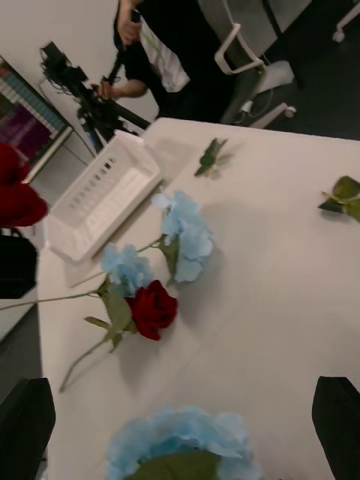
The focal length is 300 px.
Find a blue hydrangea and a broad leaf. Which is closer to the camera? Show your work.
Blue hydrangea: pixel (127, 267), depth: about 48.4 cm
Broad leaf: pixel (344, 187), depth: about 39.5 cm
Compare the depths: 39.5 < 48.4
Closer to the camera: broad leaf
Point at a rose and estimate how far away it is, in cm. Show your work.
Pixel: (150, 309)
Edge pixels: (135, 292), (167, 326)
Size in the image = sqrt((167 - 135)^2 + (326 - 292)^2) = 47 px
True size: about 7.5 cm
Distance = focal length * true size / size in the image = 300 * 7.5 / 47 = 47.9 cm
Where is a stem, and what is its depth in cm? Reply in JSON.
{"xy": [64, 382], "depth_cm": 57.2}
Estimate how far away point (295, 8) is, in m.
2.389
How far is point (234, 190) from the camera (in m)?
0.573
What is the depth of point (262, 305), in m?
0.395
